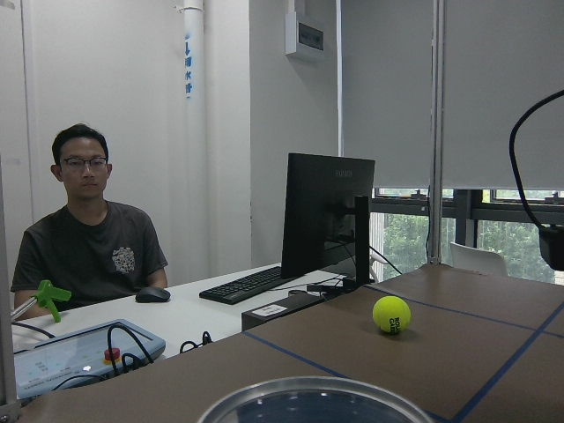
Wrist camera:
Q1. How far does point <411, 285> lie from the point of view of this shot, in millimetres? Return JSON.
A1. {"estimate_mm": 1063}

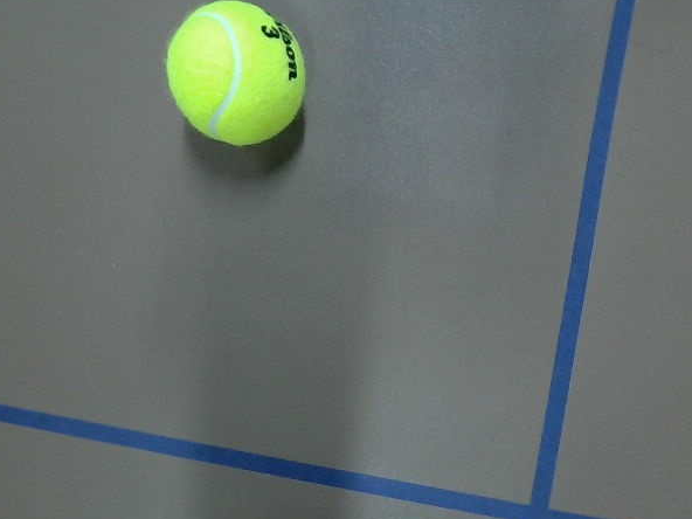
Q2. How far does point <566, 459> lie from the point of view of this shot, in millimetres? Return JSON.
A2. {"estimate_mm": 292}

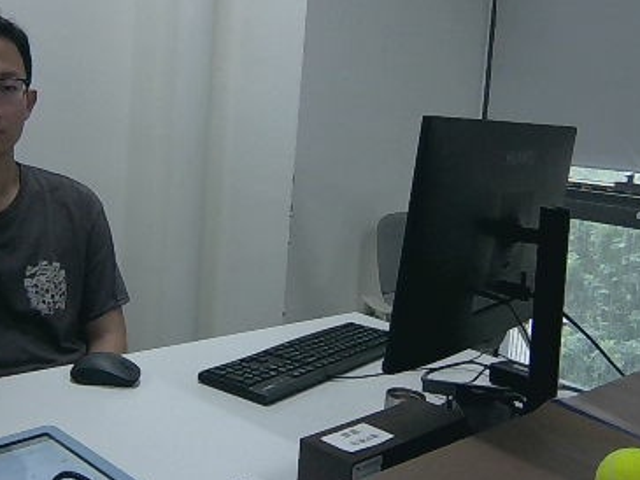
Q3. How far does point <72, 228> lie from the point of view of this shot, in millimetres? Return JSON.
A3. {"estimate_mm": 1516}

